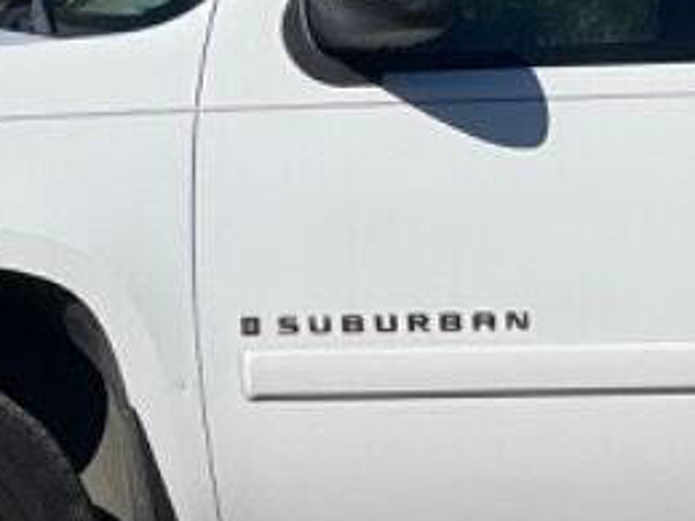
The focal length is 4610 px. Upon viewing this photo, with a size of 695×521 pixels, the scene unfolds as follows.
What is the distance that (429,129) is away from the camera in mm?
7035

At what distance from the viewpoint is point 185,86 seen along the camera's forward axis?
7.03 meters

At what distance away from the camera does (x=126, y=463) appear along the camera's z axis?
23.4 ft

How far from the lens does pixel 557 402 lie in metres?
7.03

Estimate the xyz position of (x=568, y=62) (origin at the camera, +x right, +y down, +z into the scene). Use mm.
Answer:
(339, -305, 7117)

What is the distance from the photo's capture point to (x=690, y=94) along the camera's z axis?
7.09 meters

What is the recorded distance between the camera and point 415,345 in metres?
7.00

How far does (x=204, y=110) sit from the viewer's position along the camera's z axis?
23.0ft

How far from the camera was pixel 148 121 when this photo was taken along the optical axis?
701 cm

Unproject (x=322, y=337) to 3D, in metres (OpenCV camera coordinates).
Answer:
(-0.04, 0.12, 7.00)

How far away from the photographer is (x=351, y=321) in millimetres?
7010
